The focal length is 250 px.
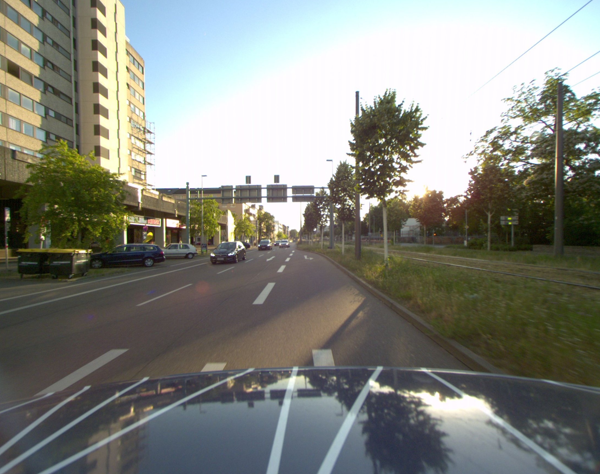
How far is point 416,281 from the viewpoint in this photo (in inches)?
326

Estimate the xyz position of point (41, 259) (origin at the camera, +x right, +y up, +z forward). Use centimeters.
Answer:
(-1130, -98, 1070)

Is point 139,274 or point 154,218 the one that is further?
point 154,218

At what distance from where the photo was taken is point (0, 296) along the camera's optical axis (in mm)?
8318

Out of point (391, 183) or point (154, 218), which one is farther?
point (154, 218)

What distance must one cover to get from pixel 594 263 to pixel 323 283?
13833 mm

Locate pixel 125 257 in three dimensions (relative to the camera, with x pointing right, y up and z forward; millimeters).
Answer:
(-10911, -1264, 15382)

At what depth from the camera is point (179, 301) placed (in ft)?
23.3

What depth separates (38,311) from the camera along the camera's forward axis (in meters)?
6.44

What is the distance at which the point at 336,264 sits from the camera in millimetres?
14271

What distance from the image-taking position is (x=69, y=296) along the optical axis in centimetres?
819

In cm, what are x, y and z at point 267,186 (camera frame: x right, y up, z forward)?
(-346, 522, 2616)

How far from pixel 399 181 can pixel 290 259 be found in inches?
475

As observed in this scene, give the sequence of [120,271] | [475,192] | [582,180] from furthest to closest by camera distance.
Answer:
[582,180], [475,192], [120,271]

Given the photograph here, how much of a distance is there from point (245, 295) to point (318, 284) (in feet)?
9.55

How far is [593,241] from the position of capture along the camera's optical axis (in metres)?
23.4

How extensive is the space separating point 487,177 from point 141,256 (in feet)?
82.7

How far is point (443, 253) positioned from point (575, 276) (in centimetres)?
1132

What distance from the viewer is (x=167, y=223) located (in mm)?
32072

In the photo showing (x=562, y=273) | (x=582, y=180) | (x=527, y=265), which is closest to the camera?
(x=562, y=273)

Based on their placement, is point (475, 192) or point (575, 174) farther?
point (575, 174)

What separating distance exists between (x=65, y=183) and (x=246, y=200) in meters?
16.1

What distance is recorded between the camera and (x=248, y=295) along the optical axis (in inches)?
300
